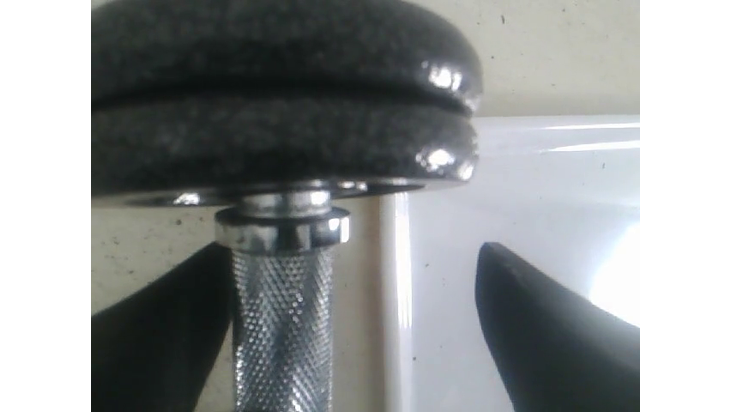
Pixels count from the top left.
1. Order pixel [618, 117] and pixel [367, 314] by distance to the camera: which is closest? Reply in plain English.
Pixel [367, 314] is closer to the camera.
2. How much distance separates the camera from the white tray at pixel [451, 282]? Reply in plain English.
Its depth is about 19 centimeters.
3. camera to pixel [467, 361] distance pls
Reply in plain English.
20 centimeters from the camera.
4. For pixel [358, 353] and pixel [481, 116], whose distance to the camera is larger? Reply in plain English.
Pixel [481, 116], by depth.
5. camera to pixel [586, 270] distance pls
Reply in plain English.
Roughly 24 centimeters from the viewpoint.
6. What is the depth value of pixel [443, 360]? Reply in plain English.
The camera is 19 centimeters from pixel [443, 360].
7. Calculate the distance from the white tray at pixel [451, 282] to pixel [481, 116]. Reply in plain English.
Estimated: 8 centimeters.
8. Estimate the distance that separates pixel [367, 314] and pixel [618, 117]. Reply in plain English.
19 centimeters
